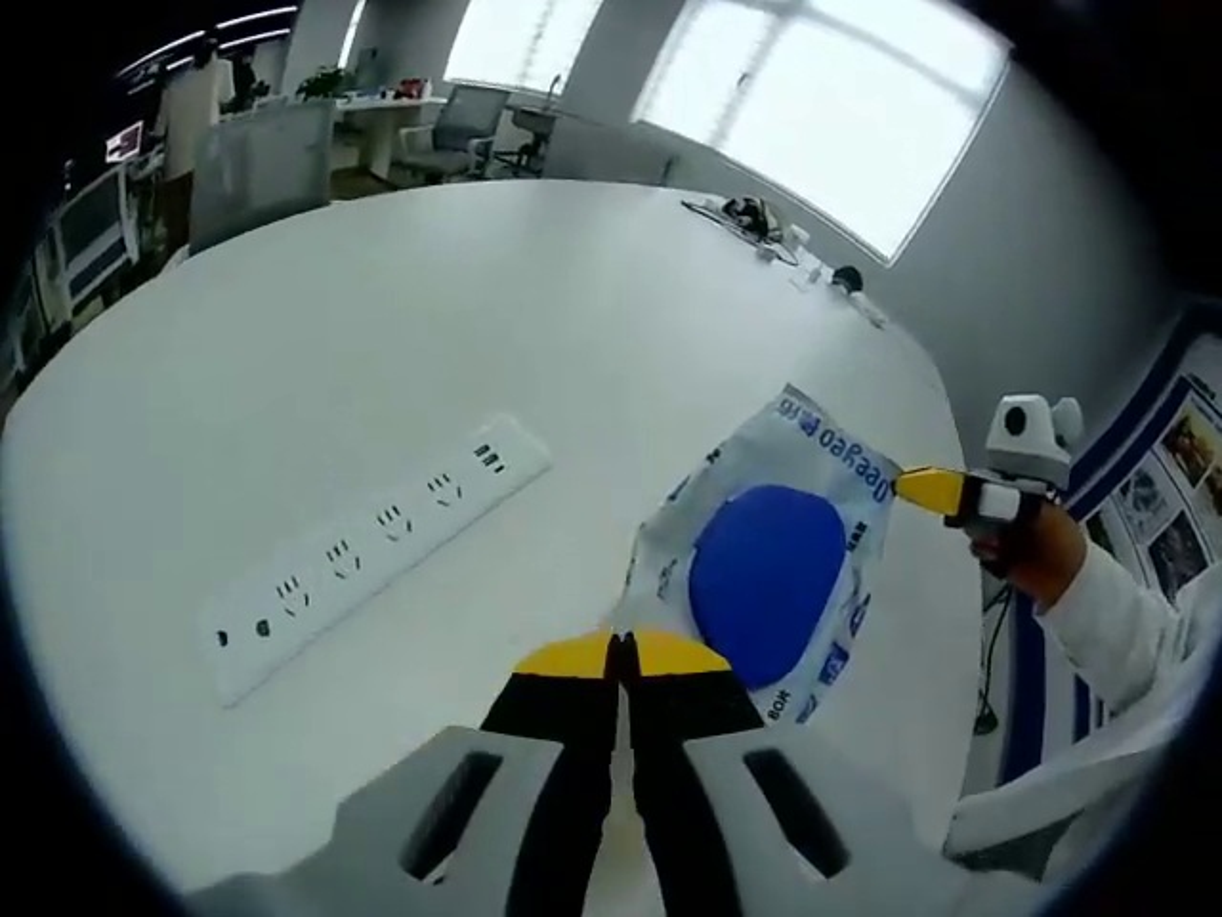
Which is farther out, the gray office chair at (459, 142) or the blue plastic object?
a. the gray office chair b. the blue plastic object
a. the gray office chair
